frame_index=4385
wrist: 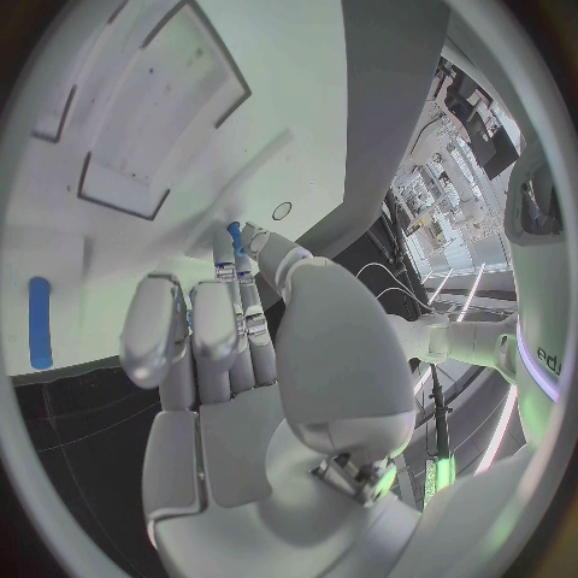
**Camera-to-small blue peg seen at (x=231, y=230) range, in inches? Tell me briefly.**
About 5.0 inches.

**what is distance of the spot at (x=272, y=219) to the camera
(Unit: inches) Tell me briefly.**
About 6.4 inches from the camera.

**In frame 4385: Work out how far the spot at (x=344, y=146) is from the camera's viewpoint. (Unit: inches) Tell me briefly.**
Roughly 5.0 inches from the viewpoint.

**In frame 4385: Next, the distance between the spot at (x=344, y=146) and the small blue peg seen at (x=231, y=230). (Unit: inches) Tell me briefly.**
Straight line: 5.0 inches.

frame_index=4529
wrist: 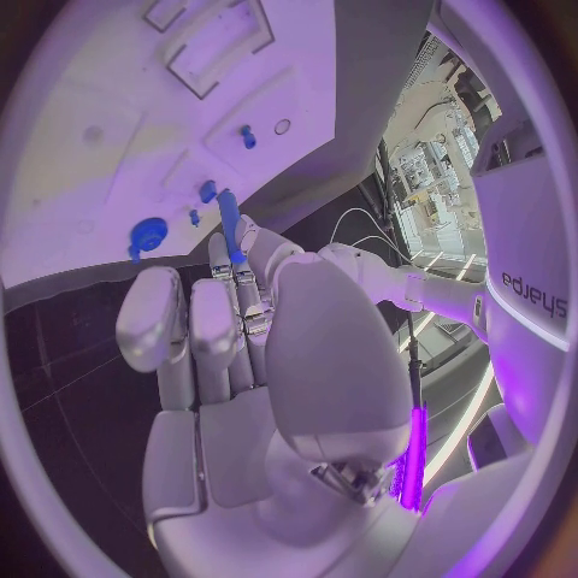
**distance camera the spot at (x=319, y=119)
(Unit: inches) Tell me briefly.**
7.3 inches.

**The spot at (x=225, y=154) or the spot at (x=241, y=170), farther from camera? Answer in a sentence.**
The farther one is the spot at (x=241, y=170).

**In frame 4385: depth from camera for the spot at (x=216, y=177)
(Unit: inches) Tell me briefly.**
Around 3.5 inches.

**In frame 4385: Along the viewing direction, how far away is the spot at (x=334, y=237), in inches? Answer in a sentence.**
Its depth is about 15.2 inches.

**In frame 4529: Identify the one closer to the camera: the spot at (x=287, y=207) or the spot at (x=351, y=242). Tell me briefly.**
the spot at (x=287, y=207)

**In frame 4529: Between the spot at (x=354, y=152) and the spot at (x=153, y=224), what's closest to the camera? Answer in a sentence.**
The spot at (x=153, y=224) is closer.

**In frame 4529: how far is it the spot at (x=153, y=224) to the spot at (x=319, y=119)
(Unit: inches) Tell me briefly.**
Best guess: 10.8 inches.

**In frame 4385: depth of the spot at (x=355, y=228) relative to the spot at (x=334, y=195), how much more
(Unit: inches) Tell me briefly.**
9.1 inches more distance.

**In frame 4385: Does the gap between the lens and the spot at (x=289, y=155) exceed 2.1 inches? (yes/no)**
yes

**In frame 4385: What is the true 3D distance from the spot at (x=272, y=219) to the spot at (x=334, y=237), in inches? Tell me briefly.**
Best guess: 10.5 inches.

